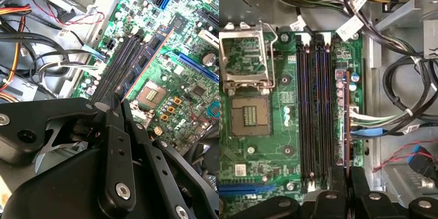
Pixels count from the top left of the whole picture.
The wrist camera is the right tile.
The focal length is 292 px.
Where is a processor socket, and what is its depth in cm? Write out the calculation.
Position in the image: (251, 116)
Opposite edges: (231, 117), (270, 115)
Apparent span = √((270 − 231)² + (117 − 115)²) = 39 px
True span ≈ 4.0 cm
Distance = focal length × true span ÷ apparent span = 292 × 4.0 ÷ 39 = 29.9 cm
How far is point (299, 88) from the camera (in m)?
0.30
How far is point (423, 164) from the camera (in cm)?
27.3
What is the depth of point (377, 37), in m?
0.27
